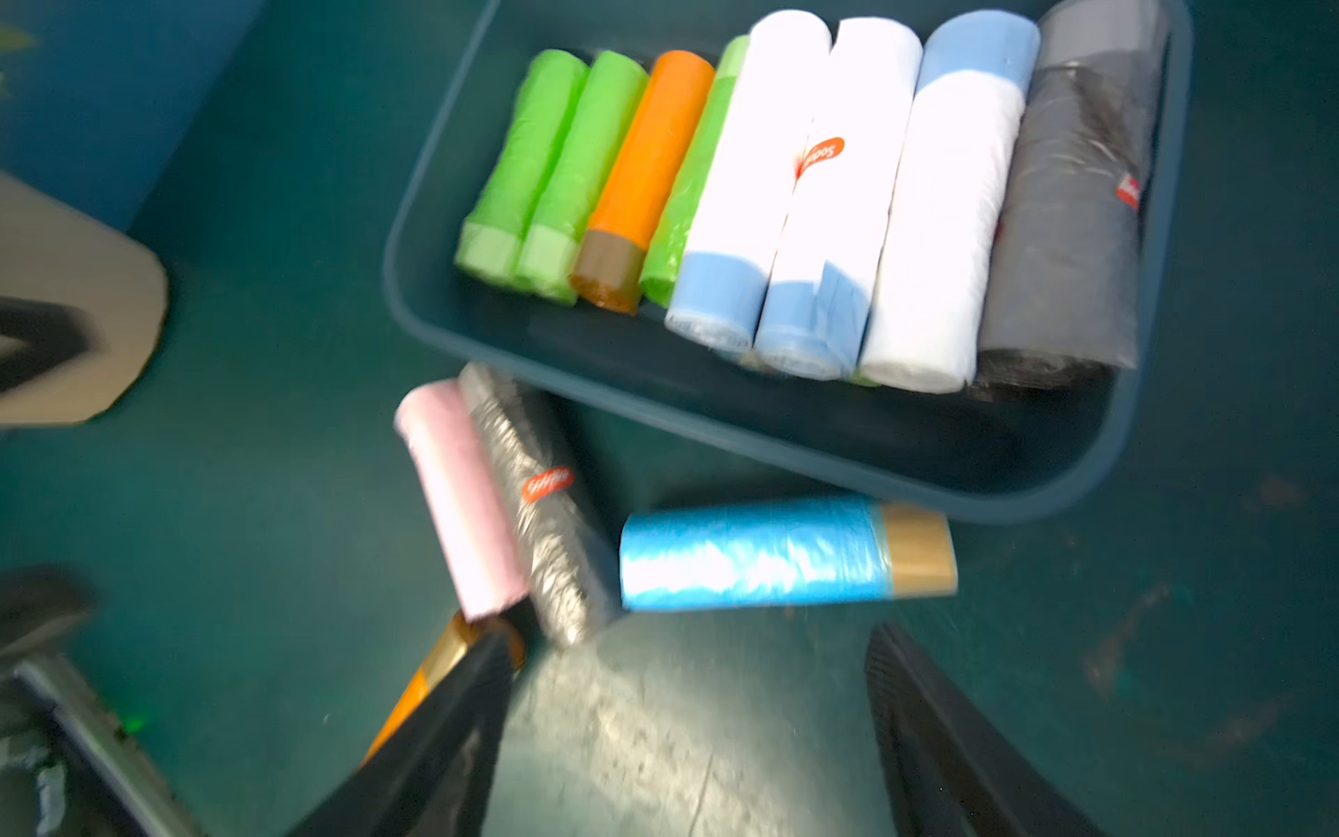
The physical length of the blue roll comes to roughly 0.15 m.
